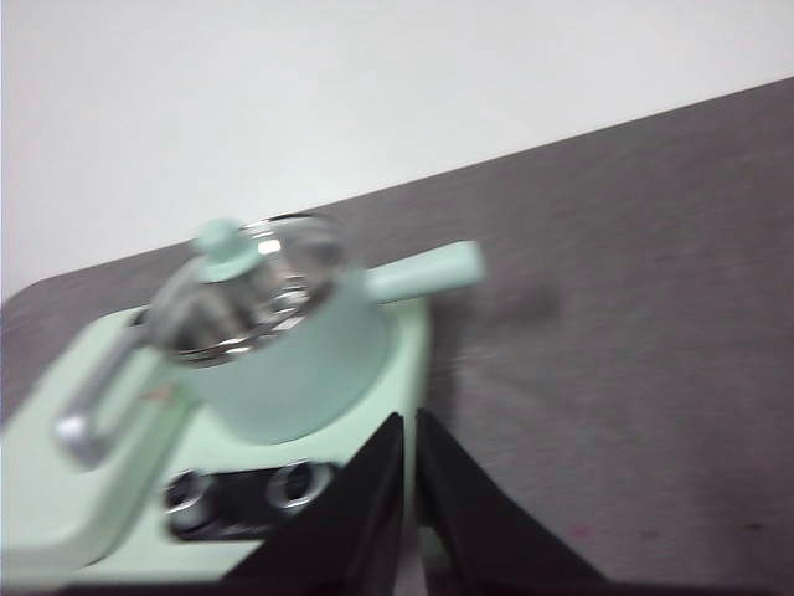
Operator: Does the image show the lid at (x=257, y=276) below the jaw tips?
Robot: No.
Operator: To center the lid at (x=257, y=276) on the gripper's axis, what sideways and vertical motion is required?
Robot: Shift 10.2 cm left and 5.3 cm down.
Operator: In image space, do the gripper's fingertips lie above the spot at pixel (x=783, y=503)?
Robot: Yes.
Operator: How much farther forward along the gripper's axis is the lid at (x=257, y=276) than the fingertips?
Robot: Something like 25.6 cm.
